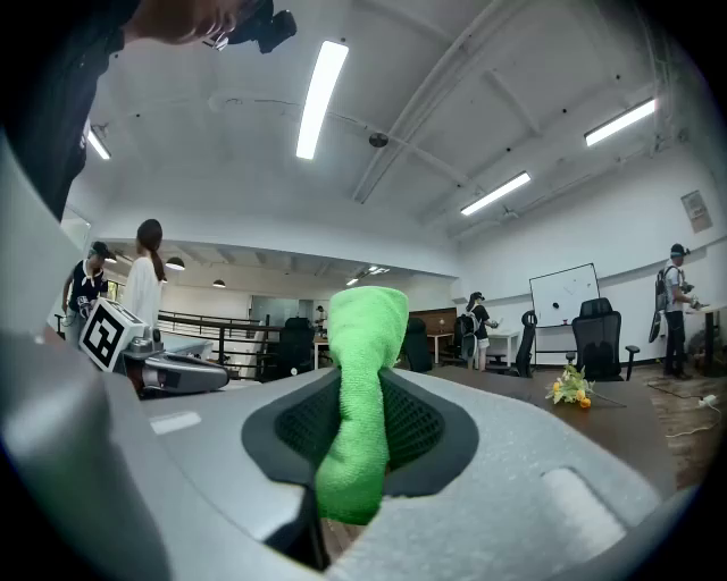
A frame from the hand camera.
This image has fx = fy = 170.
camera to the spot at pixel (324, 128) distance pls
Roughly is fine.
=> 6 ft
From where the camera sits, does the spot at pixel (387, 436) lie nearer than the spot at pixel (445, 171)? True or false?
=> true
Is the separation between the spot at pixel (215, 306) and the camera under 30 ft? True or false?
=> true
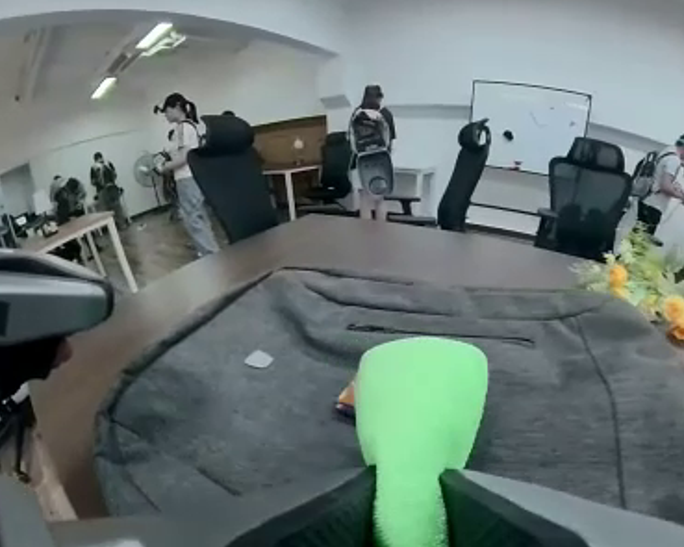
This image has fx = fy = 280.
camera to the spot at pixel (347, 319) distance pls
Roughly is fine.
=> 1 ft
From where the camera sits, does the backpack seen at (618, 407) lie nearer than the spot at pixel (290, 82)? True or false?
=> true
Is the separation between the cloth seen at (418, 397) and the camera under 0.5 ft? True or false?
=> true
